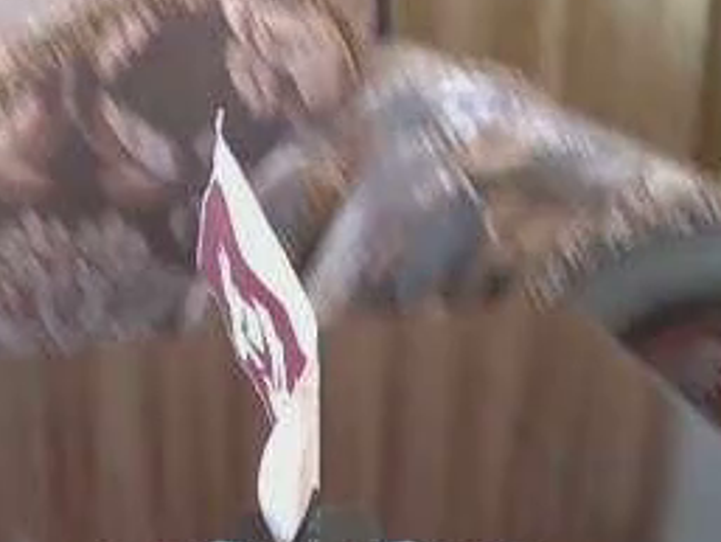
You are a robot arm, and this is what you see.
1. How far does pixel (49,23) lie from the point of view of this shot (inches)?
52.9 in
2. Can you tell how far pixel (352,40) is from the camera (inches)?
57.0 in
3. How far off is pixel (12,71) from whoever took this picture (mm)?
1320 mm
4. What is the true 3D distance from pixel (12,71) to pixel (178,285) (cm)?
33.4 cm
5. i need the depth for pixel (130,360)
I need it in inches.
18.3 in
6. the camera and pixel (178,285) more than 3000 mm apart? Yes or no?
no
